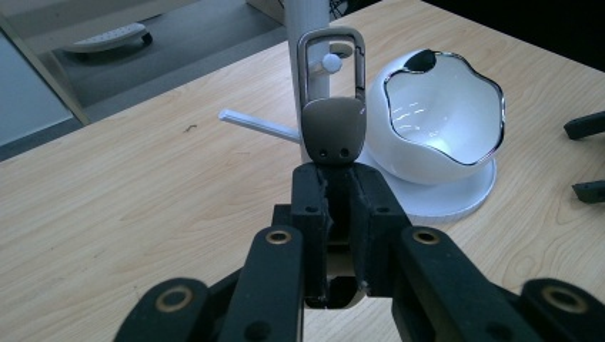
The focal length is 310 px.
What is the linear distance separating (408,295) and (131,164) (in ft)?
1.264

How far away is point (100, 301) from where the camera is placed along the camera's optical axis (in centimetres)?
27.4

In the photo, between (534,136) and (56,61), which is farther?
(56,61)

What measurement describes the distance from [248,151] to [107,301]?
20.6cm

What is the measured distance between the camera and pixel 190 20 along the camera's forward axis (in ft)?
6.190

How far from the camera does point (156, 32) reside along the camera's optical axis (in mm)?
1822

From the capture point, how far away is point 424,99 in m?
0.340

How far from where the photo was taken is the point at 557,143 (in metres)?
0.367

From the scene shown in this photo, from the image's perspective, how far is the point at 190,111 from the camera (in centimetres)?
43.2

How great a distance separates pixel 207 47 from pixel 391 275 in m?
1.831

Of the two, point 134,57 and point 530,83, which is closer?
point 530,83

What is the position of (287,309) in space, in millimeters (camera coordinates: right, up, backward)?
(-3, -24, -53)

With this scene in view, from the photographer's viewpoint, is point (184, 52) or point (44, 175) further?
point (184, 52)

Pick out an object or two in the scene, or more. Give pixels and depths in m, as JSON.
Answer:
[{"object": "white stand", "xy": [428, 193], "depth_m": 0.313}]

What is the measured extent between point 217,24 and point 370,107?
184.1cm

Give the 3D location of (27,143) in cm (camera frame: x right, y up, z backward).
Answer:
(-110.9, 11.3, -123.9)

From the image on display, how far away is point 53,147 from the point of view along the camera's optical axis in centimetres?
40.2

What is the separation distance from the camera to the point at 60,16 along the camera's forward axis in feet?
3.618
